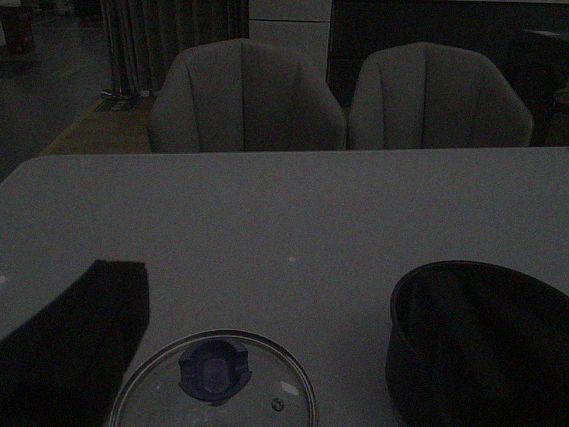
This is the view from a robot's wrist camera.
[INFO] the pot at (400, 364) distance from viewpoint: 14 in
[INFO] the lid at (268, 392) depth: 16 in
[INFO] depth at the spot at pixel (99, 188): 29 in
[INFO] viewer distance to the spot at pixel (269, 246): 24 in
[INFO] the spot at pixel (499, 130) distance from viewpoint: 45 in
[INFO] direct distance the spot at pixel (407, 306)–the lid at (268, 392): 6 in
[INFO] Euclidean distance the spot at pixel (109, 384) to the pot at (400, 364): 12 in
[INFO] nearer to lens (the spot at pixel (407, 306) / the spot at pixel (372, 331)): the spot at pixel (407, 306)
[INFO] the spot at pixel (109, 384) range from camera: 3 in
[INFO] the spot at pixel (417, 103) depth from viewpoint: 47 in
